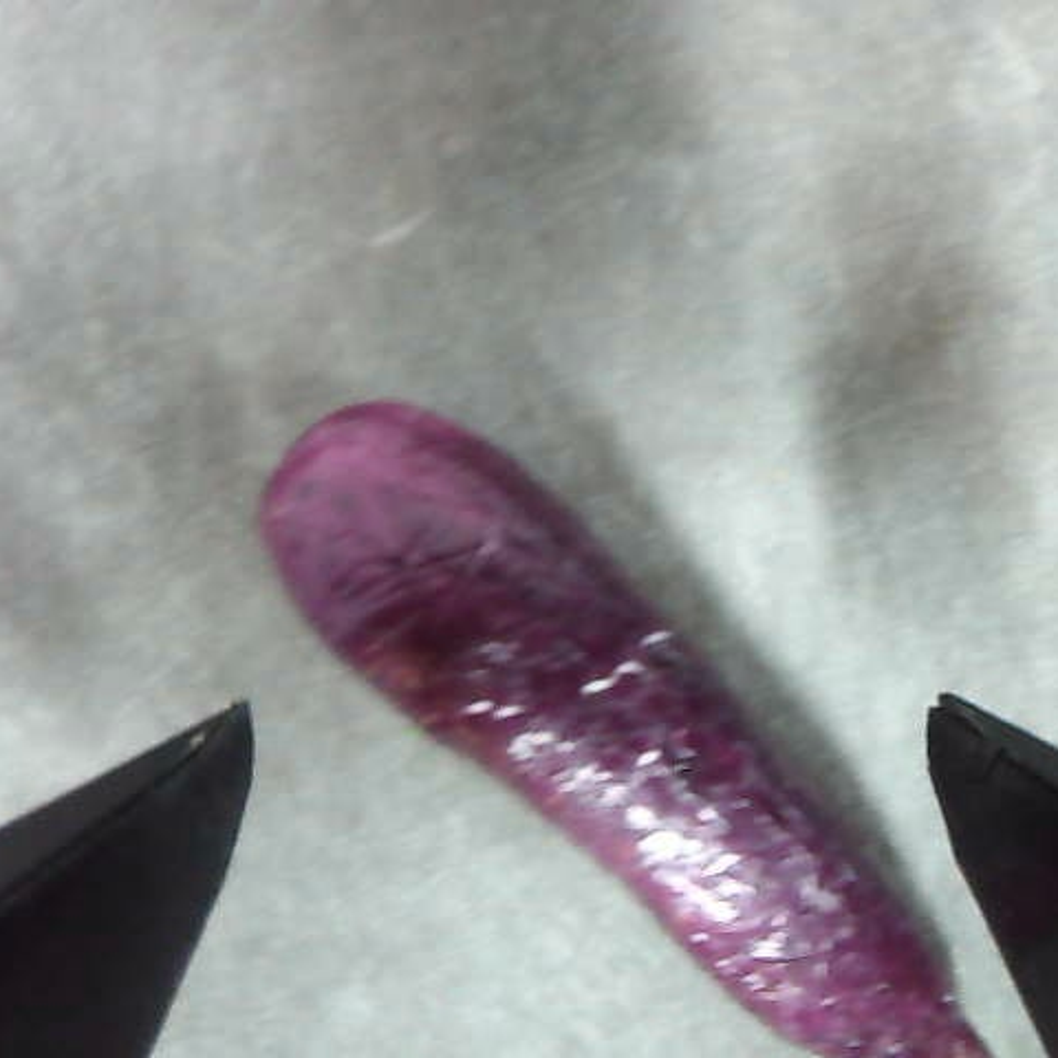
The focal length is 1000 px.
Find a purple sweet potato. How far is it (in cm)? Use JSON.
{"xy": [433, 563], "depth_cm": 13.2}
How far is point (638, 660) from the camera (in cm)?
13.6
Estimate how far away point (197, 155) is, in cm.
16.2
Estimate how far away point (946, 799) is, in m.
0.129
